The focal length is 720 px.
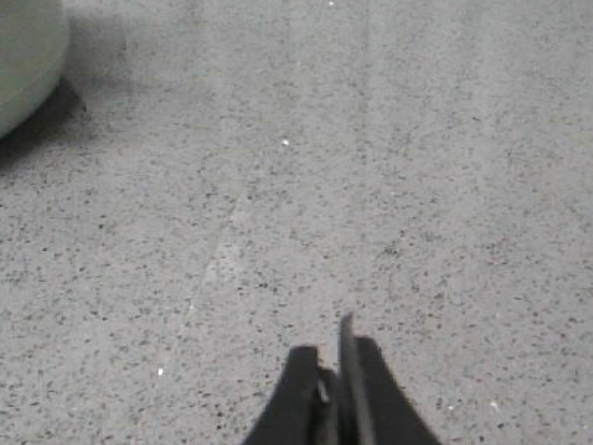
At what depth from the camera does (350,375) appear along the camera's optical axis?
10.1cm

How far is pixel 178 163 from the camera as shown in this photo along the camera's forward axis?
40.7 cm

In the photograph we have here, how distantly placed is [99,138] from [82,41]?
13.4 centimetres

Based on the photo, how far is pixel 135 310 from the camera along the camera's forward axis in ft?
1.056

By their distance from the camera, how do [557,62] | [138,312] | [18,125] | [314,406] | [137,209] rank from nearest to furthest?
[314,406]
[138,312]
[137,209]
[18,125]
[557,62]

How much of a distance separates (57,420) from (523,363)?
183mm

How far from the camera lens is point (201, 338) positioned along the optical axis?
0.308 meters

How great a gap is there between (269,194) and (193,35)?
20.3cm

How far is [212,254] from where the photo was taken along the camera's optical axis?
1.143ft

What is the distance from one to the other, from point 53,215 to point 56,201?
0.010 metres

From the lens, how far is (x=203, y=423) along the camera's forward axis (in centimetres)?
27.7

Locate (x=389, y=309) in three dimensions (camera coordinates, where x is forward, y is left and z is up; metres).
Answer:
(0.318, -0.041, -0.038)

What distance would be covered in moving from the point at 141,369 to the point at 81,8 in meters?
0.374

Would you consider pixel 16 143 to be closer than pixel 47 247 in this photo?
No

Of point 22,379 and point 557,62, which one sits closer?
point 22,379

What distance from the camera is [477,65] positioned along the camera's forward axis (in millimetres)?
491

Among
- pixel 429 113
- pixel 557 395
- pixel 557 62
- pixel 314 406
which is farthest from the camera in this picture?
pixel 557 62

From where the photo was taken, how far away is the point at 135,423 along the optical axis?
0.278 meters

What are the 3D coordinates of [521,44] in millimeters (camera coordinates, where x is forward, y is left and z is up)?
(514, -162, 128)

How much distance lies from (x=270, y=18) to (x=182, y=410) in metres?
0.359

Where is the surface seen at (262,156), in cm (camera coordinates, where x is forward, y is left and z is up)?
(41.2, 2.0, 3.8)

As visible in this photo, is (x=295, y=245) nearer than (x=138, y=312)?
No

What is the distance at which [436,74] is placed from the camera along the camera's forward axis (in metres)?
0.483
